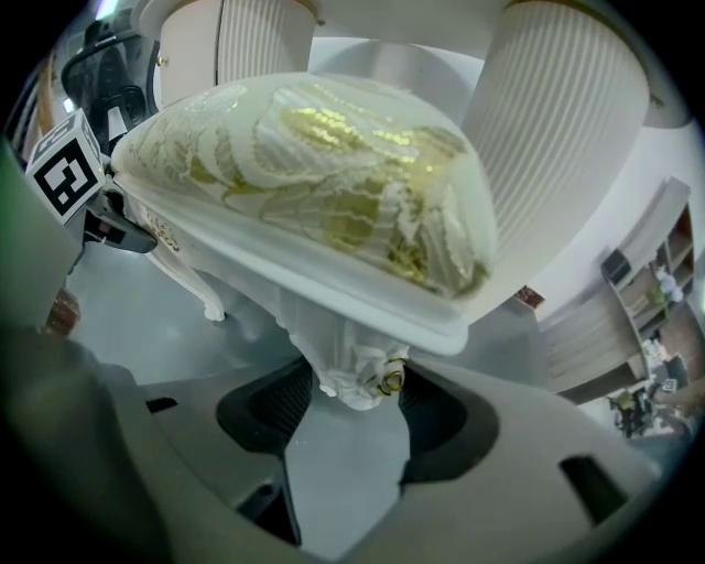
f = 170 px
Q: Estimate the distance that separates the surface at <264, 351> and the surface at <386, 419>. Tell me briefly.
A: Estimated: 293 millimeters.
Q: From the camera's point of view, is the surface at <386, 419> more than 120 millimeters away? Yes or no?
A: Yes.
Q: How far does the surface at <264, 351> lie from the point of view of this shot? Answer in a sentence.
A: Its depth is about 337 millimeters.
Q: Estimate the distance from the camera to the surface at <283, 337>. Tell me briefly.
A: 366 millimeters, roughly.
